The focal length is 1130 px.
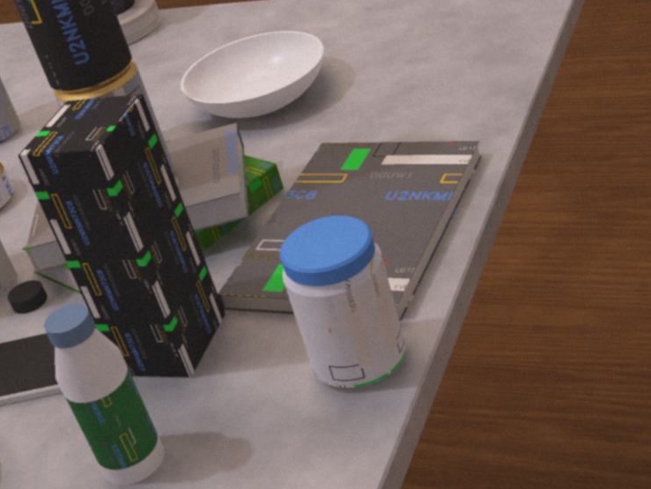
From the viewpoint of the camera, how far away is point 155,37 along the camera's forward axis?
1.451 meters

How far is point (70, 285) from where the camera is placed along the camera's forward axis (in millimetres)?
1004

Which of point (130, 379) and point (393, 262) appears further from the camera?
point (393, 262)

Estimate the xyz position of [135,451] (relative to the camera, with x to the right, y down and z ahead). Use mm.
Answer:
(-130, 141, 767)

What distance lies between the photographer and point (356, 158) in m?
1.038

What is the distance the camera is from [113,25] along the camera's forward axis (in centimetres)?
92.8

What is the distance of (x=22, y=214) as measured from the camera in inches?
44.99

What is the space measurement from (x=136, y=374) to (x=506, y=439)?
44.08 inches

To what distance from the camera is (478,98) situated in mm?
1109

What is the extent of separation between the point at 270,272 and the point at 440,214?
0.147m

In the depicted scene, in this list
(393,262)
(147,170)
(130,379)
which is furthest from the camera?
(393,262)

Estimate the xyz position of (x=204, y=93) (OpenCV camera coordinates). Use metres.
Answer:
(-0.132, -0.165, 1.232)

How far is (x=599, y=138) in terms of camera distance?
2564mm

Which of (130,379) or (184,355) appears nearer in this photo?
(130,379)

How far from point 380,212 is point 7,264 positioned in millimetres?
349

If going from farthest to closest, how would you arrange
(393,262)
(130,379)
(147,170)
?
(393,262), (147,170), (130,379)

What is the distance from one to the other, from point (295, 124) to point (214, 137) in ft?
0.412

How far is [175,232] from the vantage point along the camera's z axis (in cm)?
84.1

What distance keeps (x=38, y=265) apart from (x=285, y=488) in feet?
1.190

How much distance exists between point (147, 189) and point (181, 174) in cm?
20.9

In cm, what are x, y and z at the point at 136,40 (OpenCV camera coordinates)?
(-24.4, -26.3, 144.7)

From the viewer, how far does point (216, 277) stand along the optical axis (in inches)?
37.94
